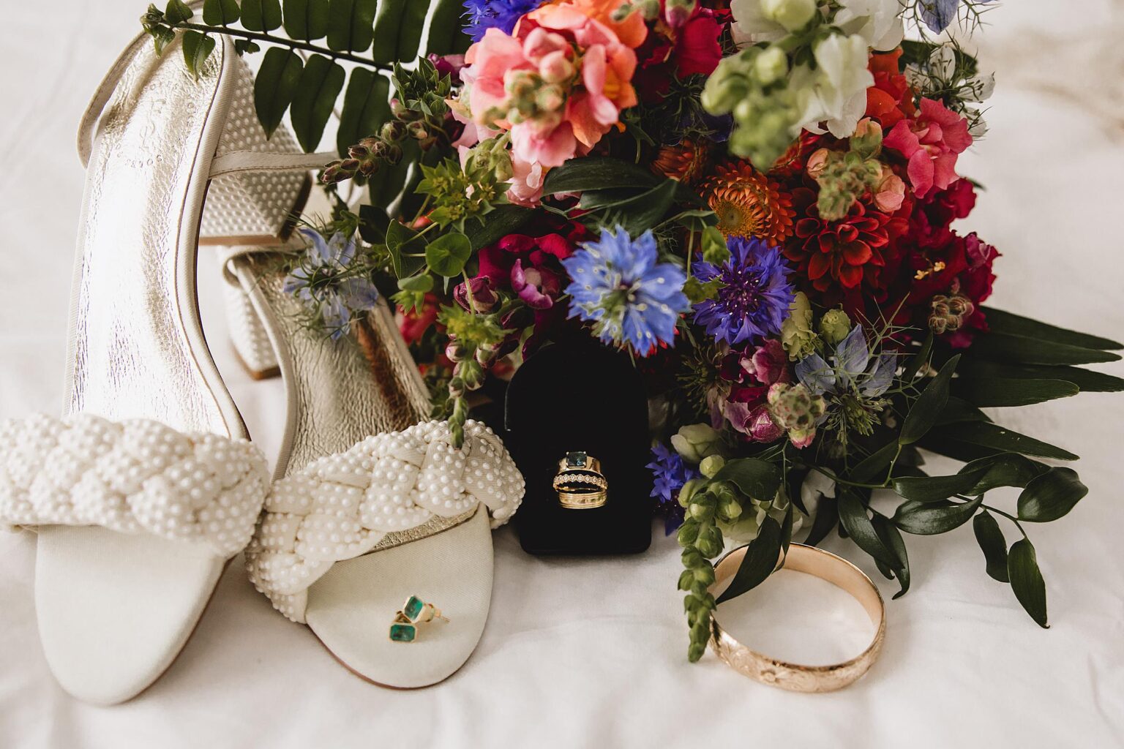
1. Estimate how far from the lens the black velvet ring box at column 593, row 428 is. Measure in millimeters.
The depth is 419 mm.
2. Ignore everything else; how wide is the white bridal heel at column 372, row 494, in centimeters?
About 9.4 cm across.
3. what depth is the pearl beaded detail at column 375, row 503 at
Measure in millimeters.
397 mm, roughly.
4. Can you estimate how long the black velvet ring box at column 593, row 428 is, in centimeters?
Maybe 7.5 cm.
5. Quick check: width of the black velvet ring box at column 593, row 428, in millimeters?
Probably around 47 mm.
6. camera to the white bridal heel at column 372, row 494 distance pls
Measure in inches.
About 15.7 in.
